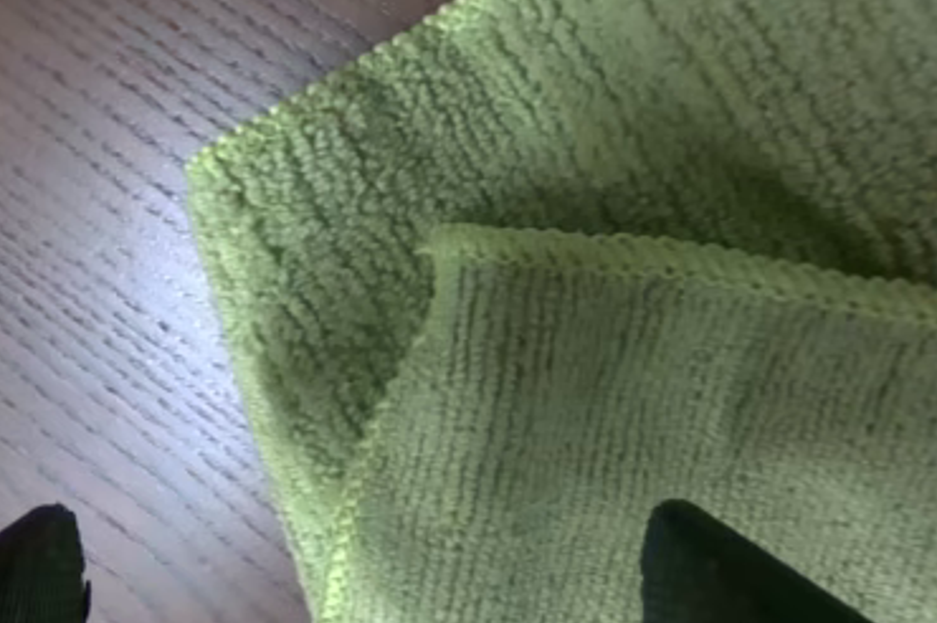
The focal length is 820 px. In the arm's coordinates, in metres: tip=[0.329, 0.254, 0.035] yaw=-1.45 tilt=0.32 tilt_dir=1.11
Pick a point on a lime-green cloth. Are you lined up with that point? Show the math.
Lime-green cloth: at (700, 239)
Where the gripper would land: (405, 449)
Error right in the picture ≈ 0.038 m
Error up in the picture ≈ 0.033 m
Picture right, in the arm's axes = (cos(yaw), sin(yaw)) = (cos(-1.45), sin(-1.45)) = (0.121, -0.993)
Picture up, in the arm's axes = (-sin(yaw), cos(yaw)) = (0.993, 0.121)
Move = error right × picture right + error up × picture up = 0.038 × (0.121, -0.993) + 0.033 × (0.993, 0.121) = (0.037, -0.034) m
Goal = tip + move = (0.329, 0.254) + (0.037, -0.034) = (0.366, 0.220) m
Length of the move = √(0.037² + (-0.034)²) = 0.050 m
Lined up (within 0.02 m)? 0.050 ≥ 0.02, so no
